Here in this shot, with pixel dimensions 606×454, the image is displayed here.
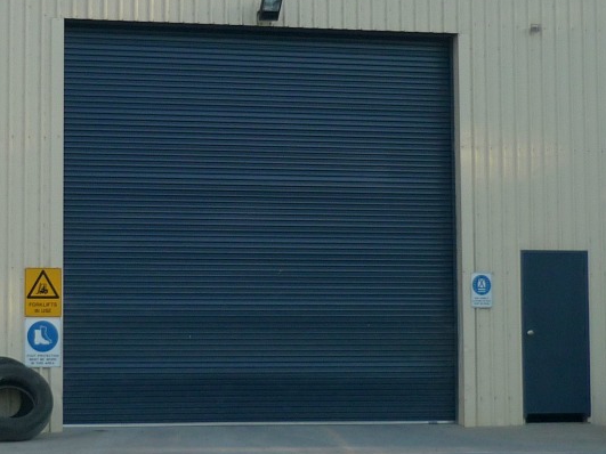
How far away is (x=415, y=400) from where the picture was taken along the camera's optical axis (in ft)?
64.9

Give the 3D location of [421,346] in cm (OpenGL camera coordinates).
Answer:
(171, -173, -1982)

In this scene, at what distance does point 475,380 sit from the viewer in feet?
64.6

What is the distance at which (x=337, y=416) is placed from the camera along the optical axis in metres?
19.5

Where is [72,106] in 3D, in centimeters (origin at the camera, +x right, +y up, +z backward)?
(-323, 169, -1873)

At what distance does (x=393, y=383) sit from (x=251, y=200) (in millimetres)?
3349

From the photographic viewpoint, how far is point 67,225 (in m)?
18.6

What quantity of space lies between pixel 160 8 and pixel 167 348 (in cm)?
478

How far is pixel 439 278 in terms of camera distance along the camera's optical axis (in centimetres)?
1995

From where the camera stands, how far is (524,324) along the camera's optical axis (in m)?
19.9

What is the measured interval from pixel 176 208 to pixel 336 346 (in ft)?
9.94

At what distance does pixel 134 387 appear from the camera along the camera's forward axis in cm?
1874

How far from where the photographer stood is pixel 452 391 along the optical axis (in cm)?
1989

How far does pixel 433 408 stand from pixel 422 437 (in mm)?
1772

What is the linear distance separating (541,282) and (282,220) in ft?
12.8

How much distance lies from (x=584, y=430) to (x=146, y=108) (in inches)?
301

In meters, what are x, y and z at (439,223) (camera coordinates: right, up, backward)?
(2.00, 0.06, -20.04)

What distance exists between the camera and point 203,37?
63.2 feet
